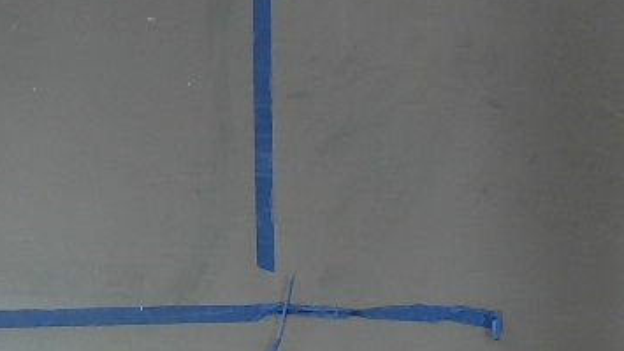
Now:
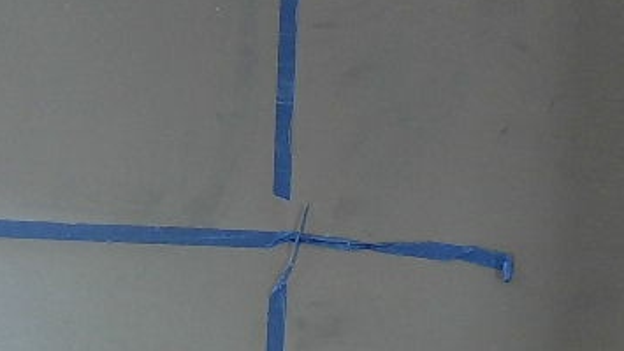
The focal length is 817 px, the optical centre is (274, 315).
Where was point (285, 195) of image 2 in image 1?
[269, 267]
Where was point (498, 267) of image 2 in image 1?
[487, 326]
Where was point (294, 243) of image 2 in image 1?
[281, 314]
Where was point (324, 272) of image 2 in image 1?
[313, 342]
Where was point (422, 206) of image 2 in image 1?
[408, 269]
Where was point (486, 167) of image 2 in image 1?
[469, 227]
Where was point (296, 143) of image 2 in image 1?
[277, 214]
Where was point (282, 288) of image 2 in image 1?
out of view
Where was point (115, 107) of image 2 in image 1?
[89, 189]
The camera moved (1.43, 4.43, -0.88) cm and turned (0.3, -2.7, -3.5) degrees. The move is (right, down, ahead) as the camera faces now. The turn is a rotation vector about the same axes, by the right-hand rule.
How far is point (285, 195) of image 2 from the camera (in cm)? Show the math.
Match in image 1: (269, 267)
Lens distortion: small
With the camera's turn undone = (269, 267) rotated by (-0.3, 2.7, 3.5) degrees = (310, 272)
Parallax in y = 272 − 195 = 77 px
Pixels from centre = 272 − 315 = -43 px
Depth = (focal length × move down − pixels from centre × move ahead) ÷ parallax = (817 × 4.43 − (-43) × (-0.88)) ÷ 77 = (3619.31 − 37.84) ÷ 77 = 3581.47 ÷ 77 = 46.5 cm
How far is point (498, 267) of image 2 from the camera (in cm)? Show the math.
Match in image 1: (487, 326)
Lens distortion: small
With the camera's turn undone = (487, 326) rotated by (-0.3, 2.7, 3.5) degrees = (527, 345)
Parallax in y = 345 − 267 = 78 px
Pixels from centre = 345 − 315 = 30 px
Depth = (focal length × move down − pixels from centre × move ahead) ÷ parallax = (817 × 4.43 − 30 × (-0.88)) ÷ 78 = (3619.31 − (-26.4)) ÷ 78 = 3645.71 ÷ 78 = 46.7 cm
